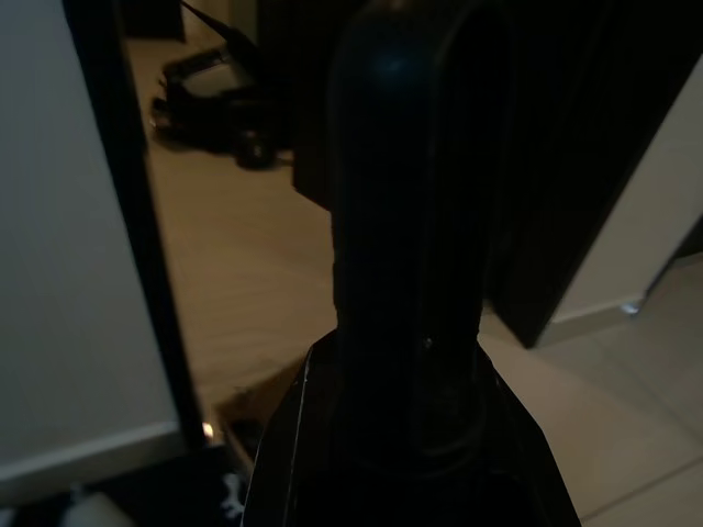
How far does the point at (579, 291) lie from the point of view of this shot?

34.7 in.

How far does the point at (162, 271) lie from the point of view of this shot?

19.0 in.

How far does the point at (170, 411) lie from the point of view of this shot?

24.7 in.

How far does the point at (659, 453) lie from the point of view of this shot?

31.1 in.

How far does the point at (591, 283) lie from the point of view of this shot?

34.7 in.

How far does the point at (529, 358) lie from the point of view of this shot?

36.8 in.

